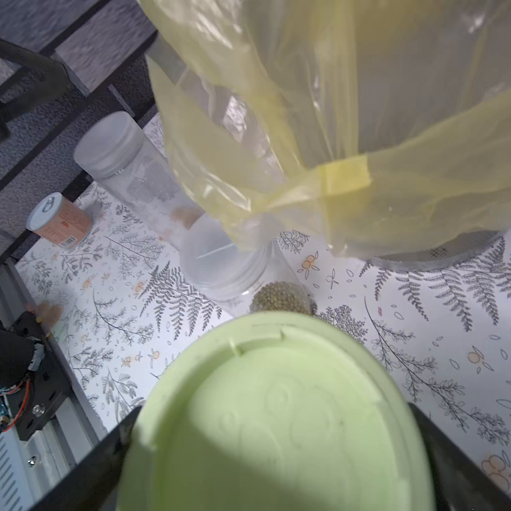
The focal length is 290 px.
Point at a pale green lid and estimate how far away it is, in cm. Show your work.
Position in the image: (276, 421)
Endpoints: (141, 411), (410, 411)
Apparent size = 410 - 141 = 269 px
True size ≈ 7.5 cm
Depth = focal length · true size / apparent size = 290 · 7.5 / 269 = 8.1 cm
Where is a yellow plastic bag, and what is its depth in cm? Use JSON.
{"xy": [324, 89], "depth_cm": 9.6}
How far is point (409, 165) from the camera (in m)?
0.09
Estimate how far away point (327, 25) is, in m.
0.09
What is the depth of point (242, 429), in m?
0.08
